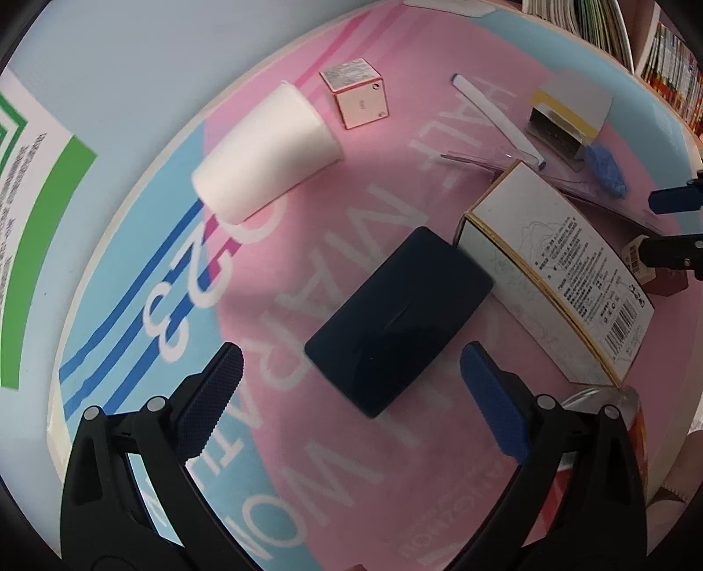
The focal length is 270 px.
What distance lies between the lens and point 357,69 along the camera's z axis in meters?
0.175

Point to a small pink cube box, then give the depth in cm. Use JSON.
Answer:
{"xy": [360, 92], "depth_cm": 17.8}

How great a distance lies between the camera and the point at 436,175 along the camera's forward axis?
177mm

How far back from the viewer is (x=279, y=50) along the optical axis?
0.304 metres

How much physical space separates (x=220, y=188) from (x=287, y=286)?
83 mm

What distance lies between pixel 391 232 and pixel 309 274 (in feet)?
0.194

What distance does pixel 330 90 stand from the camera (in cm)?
17.2

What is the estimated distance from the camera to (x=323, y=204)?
18.8 cm

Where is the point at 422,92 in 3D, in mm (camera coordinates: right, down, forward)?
(65, -172, 207)

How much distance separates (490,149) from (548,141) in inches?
2.31

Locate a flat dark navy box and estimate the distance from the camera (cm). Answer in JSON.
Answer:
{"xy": [398, 321], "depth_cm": 13.1}

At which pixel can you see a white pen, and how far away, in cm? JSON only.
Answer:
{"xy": [497, 119], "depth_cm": 18.2}

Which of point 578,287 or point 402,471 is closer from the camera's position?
point 578,287

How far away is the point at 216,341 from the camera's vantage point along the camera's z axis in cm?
17.5

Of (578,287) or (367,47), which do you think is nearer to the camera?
(578,287)

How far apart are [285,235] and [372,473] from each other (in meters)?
0.168

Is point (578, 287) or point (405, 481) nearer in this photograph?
point (578, 287)

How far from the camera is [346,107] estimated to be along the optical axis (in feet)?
0.622

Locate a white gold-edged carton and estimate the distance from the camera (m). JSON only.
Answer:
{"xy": [558, 272], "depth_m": 0.095}

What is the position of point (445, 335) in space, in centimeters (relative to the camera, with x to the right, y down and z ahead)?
(4.5, 3.0, 12.5)

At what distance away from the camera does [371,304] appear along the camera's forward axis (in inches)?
5.37

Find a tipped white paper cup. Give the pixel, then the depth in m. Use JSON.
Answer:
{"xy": [268, 154], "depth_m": 0.157}
